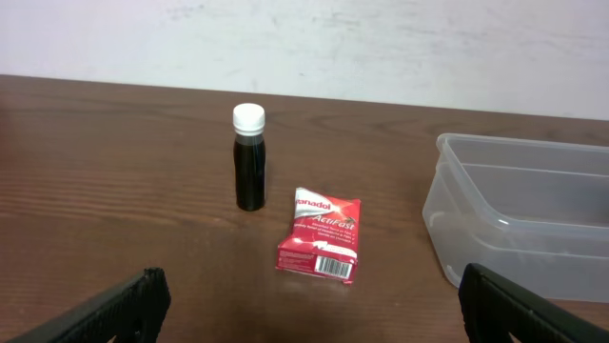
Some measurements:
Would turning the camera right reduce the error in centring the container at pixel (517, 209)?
Yes.
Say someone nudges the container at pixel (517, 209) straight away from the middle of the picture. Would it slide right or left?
Right.
